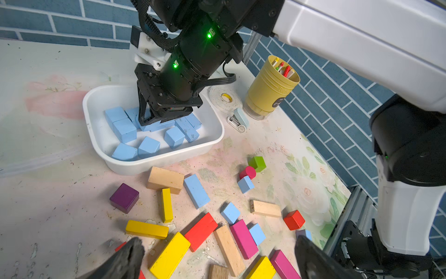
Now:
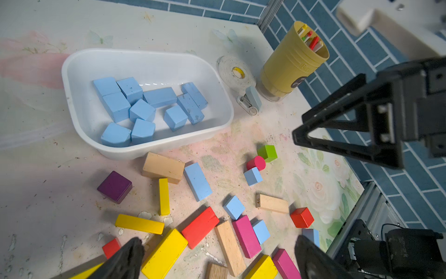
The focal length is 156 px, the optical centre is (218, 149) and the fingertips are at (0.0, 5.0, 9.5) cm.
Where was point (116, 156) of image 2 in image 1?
[126, 169]
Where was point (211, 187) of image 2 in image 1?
[209, 196]
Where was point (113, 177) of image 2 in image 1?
[123, 189]
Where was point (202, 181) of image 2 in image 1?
[200, 190]
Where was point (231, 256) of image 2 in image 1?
[231, 257]
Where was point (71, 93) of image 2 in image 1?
[90, 120]
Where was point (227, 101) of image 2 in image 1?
[219, 121]
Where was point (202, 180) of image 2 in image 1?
[201, 189]
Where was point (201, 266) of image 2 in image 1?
[204, 268]
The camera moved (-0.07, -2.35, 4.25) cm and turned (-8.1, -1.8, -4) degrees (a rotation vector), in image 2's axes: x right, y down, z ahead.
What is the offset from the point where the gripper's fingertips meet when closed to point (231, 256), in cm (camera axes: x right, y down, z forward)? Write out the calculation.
In image 1: (231, 257)
Lens distortion: small
Without the rotation = (231, 257) rotated by (8.1, 1.8, 4) degrees = (228, 228)
Parallax in y = 228 - 256 = -28 px
Pixels from centre = 228 - 149 = 79 px
Depth = (focal length × move down - pixels from centre × move ahead) / parallax = (156 × (-2.35) - 79 × 4.25) / (-28) = (-366.6 - 335.75) / (-28) = -702.35 / (-28) = 25.1 cm
Right of the camera ≈ 2.2 cm
Down from the camera ≈ 16.1 cm
From the fingertips = (right, down, depth) - fingertips = (2.2, 16.1, 25.1) - (0.0, 5.0, 9.5) = (2.2, 11.1, 15.6) cm
Between the fingers? no
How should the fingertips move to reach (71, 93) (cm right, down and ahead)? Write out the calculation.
In image 1: (90, 120)
Lens distortion: small
Without the rotation = (90, 120) rotated by (8.1, 1.8, 4) degrees = (96, 88)
Parallax in x = 96 - 71 = 25 px
Pixels from centre = 96 - 218 = -122 px
Depth = (focal length × move right - pixels from centre × move ahead) / parallax = (156 × (-0.07) - (-122) × 4.25) / 25 = (-10.92 - (-518.5)) / 25 = 507.58 / 25 = 20.3 cm
Right of the camera ≈ -19.1 cm
Down from the camera ≈ -6.9 cm
From the fingertips = (right, down, depth) - fingertips = (-19.1, -6.9, 20.3) - (0.0, 5.0, 9.5) = (-19.1, -11.9, 10.8) cm
Between the fingers? no
